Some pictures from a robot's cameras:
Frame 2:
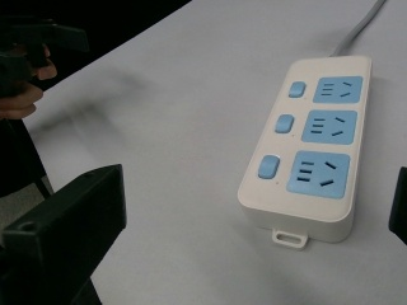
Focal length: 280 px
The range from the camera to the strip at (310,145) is 18.3 centimeters.
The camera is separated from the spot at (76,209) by 7.0 centimeters.
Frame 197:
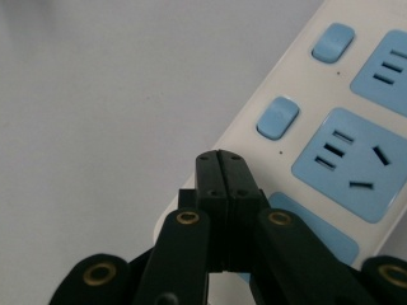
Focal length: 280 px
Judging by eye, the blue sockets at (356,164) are 10.4 centimeters from the camera.
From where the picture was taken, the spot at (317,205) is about 10.3 centimeters away.
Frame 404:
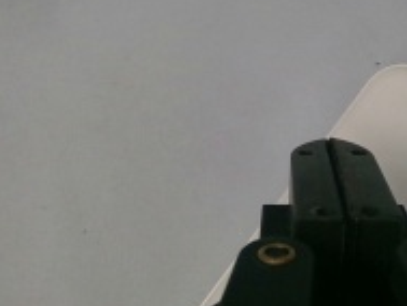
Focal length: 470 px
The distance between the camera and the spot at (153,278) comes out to 17.1 centimeters.
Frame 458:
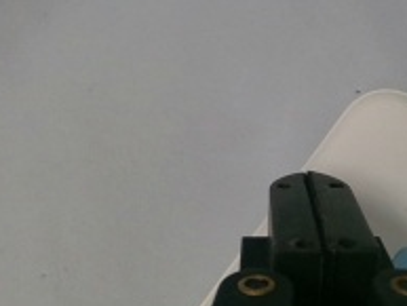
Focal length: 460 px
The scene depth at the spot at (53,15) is 21.4 centimeters.
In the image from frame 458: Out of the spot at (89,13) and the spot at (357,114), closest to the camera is the spot at (357,114).
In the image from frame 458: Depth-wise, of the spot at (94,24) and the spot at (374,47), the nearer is the spot at (374,47).
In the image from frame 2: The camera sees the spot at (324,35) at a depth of 32.0 centimeters.
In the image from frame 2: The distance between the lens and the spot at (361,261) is 15.0 centimeters.
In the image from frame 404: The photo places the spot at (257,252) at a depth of 6.8 centimeters.
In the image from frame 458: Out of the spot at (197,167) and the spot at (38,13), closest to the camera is the spot at (197,167).
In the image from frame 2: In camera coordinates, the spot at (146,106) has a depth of 36.8 centimeters.
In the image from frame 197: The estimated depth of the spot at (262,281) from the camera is 6.7 centimeters.
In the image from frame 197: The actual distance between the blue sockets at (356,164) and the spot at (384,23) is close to 6.4 centimeters.
